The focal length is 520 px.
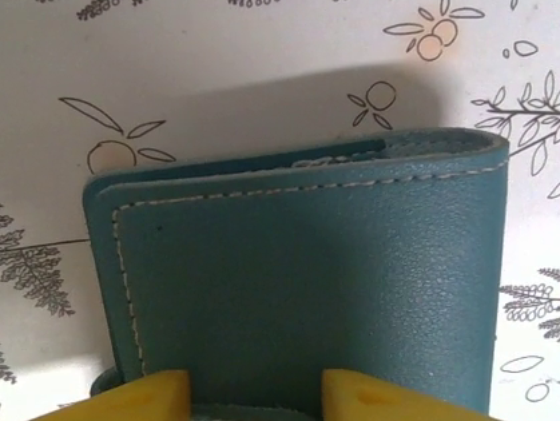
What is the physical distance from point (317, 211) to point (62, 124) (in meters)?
0.047

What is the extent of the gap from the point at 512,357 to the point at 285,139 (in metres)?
0.081

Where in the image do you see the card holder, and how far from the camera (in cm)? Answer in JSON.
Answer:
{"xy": [308, 269], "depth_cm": 8.6}

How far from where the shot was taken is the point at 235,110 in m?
0.096

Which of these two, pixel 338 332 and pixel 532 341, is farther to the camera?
pixel 532 341

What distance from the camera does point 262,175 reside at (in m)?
0.081

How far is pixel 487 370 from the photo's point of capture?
0.101 metres

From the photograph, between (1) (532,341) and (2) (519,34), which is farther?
(1) (532,341)

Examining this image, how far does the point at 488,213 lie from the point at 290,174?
1.31 inches

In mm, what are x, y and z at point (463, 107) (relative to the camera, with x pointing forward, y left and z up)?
(106, -36, 21)

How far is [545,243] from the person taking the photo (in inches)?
4.81

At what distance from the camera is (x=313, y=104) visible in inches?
3.89

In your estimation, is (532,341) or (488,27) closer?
(488,27)

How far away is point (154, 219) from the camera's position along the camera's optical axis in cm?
8.1

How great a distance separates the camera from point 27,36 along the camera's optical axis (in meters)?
0.083

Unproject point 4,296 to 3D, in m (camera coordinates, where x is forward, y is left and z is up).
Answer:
(0.097, 0.053, -0.017)

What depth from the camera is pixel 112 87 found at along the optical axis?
8.9 centimetres

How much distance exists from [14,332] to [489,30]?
0.110 m
